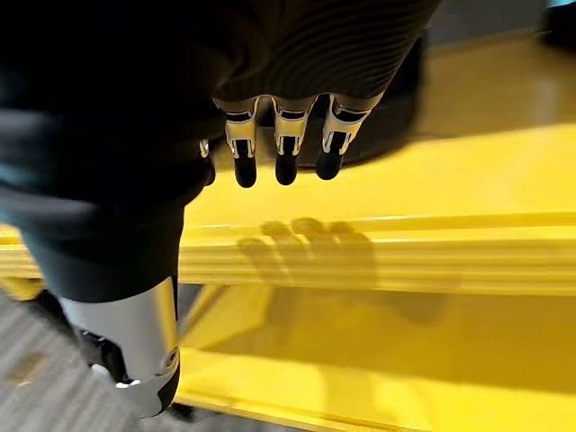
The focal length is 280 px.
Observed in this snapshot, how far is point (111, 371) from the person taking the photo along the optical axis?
80 mm

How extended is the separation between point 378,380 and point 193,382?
0.307 meters

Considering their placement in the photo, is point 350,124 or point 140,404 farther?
point 350,124

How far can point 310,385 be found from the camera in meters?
0.427

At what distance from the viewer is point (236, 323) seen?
554 mm

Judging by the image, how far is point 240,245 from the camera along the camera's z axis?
0.217 meters

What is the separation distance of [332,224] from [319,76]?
0.132m

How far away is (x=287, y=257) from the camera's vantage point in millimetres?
210

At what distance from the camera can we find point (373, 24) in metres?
0.067

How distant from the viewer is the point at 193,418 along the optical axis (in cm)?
68.4

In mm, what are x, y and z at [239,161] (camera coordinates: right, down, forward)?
(-20, -42, 174)

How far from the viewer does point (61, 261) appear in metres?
0.061

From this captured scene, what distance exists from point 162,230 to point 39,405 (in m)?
1.140

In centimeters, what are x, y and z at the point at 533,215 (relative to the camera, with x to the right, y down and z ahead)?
(14.6, -0.9, 16.0)

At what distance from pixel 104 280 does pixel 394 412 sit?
0.421 m

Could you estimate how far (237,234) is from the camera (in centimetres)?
22.3

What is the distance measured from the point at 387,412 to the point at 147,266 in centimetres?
41.6

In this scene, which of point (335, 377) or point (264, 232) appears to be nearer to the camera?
point (264, 232)

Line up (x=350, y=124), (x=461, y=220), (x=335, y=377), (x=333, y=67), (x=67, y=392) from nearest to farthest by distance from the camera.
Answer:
(x=333, y=67) < (x=350, y=124) < (x=461, y=220) < (x=335, y=377) < (x=67, y=392)

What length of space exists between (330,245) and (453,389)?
31.9cm

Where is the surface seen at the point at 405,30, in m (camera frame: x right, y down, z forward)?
(0.033, -0.050, 0.071)

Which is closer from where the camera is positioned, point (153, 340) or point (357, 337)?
point (153, 340)

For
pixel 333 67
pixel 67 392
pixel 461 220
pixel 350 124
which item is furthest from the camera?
pixel 67 392
